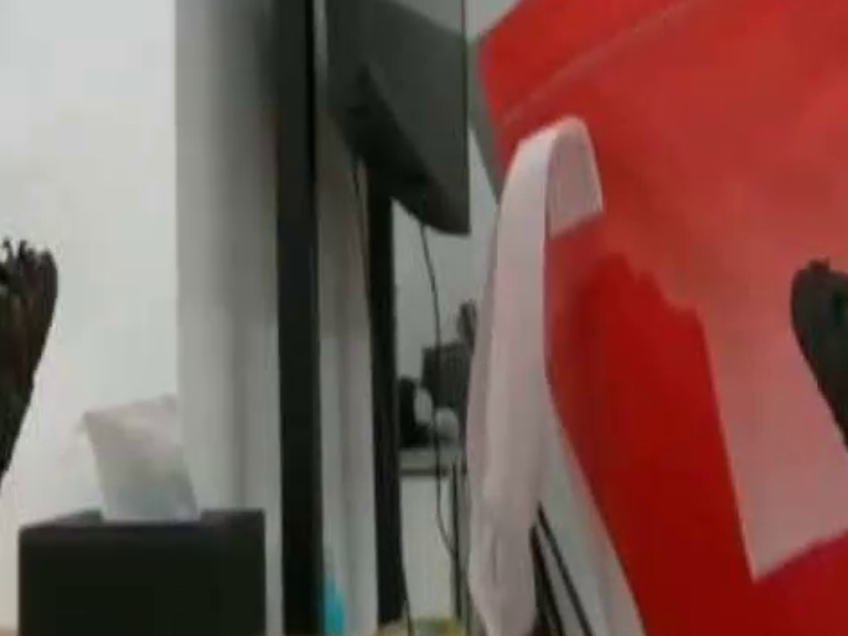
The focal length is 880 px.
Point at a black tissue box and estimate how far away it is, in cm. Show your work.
Location: (119, 595)
Opposite edges: (18, 591), (265, 591)
Apparent span = 265 - 18 = 247 px
Physical span ≈ 22.5 cm
Depth = focal length * physical span / apparent span = 880 * 22.5 / 247 = 80.2 cm
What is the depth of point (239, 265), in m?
1.071
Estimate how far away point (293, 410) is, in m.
1.016
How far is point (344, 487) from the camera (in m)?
1.425
